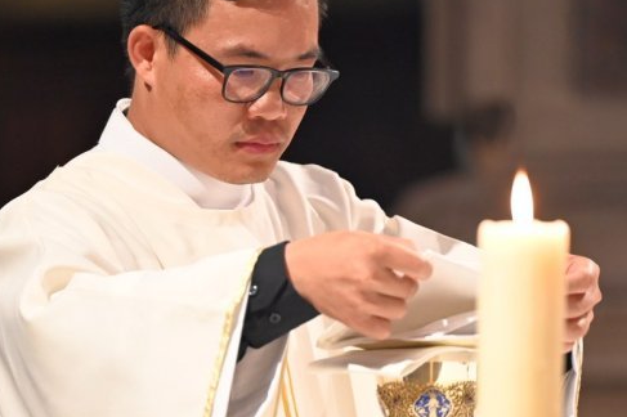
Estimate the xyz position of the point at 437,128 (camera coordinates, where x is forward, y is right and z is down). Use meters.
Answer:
(18.69, 0.43, -0.28)

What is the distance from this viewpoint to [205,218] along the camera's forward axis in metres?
6.53

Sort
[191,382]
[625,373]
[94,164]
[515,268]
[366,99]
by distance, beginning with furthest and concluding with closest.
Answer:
[366,99] > [625,373] > [94,164] > [191,382] > [515,268]

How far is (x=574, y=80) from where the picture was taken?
14.2 metres

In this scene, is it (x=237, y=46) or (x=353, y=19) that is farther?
(x=353, y=19)

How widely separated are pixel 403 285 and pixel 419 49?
13.8 meters

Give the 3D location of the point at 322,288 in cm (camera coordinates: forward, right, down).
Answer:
(512, 1, 8)

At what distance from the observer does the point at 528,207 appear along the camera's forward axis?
13.8ft

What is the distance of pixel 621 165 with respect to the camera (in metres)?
14.1

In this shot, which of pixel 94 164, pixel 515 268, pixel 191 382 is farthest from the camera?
pixel 94 164

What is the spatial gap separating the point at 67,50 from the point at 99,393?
1384 cm

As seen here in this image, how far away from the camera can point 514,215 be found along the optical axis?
13.4ft

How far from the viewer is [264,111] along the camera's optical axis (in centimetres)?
619

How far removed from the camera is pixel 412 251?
16.4 ft

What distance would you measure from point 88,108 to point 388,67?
1.18 metres

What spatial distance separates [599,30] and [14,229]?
27.3ft

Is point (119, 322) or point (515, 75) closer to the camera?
point (119, 322)

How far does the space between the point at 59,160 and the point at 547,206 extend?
5472mm

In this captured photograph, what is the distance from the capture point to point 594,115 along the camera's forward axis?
14136 mm

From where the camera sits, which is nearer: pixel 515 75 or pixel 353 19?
pixel 515 75

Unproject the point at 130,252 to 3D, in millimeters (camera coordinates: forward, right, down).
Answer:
(6274, -212, 51)

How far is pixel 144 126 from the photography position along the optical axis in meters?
6.63

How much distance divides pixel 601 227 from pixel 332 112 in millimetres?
4744
